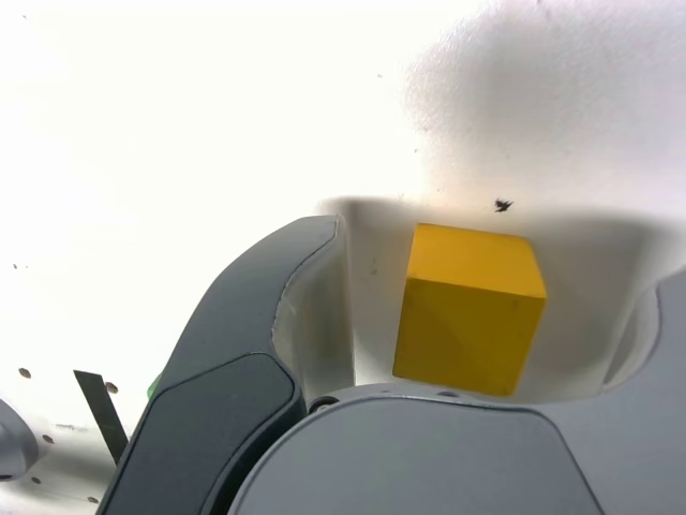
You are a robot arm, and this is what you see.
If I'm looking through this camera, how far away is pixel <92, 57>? Around 15.5 cm.
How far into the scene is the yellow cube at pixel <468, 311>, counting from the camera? Around 12.3 cm.
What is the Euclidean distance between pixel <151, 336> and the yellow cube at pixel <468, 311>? Around 17.0 cm.
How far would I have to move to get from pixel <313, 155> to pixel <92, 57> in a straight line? Around 9.1 cm.
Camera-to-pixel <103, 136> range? Around 17.0 cm.
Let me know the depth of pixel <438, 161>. Around 14.5 cm.
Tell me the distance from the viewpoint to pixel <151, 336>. Around 22.0 cm.
